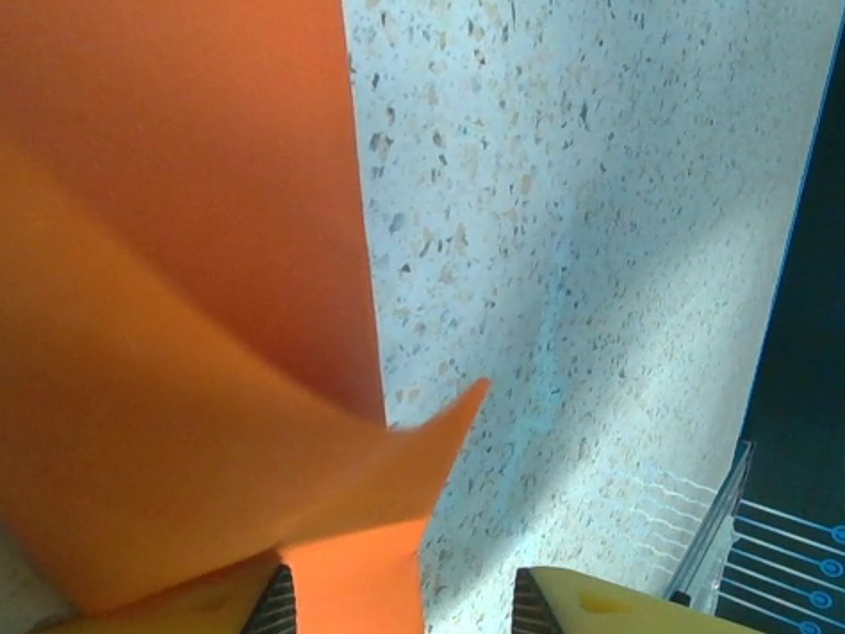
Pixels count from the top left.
The plane at x=143, y=275 appears at a camera distance of 2.7 in.
To line the gripper up with the plane at x=143, y=275, it needs to move 1.0 in left.
In the gripper's frame, the plane at x=143, y=275 sits relative to its pointing line, up or down, at 1.9 in up.
